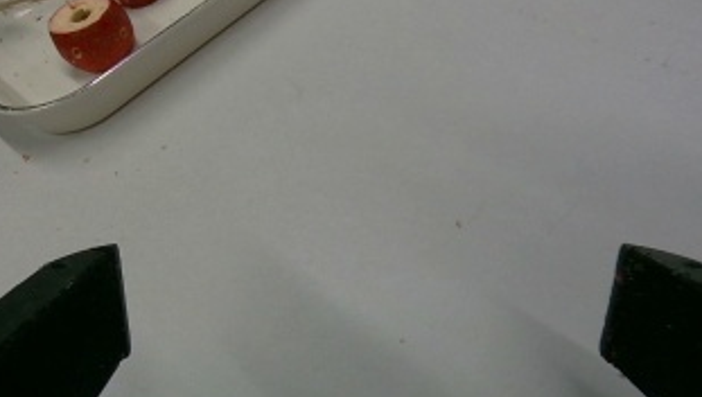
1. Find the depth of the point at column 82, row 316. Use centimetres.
Maybe 7.2 cm.
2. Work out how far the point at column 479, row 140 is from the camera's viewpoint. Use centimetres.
The camera is 15.3 cm from the point at column 479, row 140.
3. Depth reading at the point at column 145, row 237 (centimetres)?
Estimated at 14.6 cm.
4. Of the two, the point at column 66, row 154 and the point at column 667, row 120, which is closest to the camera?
The point at column 667, row 120 is nearer.
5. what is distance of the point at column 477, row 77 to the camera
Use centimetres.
The depth is 17.0 cm.
